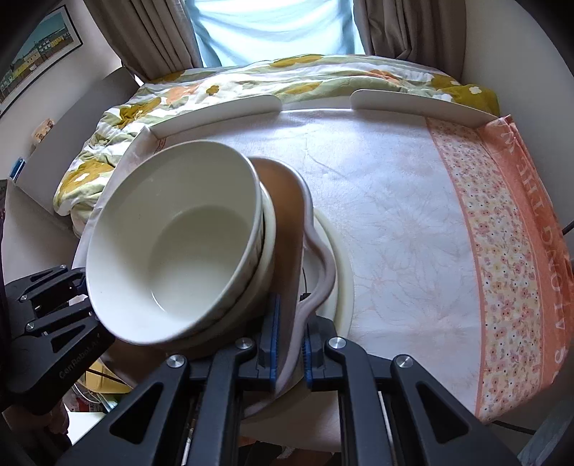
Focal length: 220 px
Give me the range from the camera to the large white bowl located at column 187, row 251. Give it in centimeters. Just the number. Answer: 12.9
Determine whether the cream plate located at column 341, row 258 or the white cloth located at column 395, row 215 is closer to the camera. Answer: cream plate
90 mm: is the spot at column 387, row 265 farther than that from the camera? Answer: Yes
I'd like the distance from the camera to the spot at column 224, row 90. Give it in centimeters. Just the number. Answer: 74.9
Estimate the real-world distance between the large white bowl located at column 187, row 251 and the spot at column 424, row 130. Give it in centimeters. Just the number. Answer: 31.7
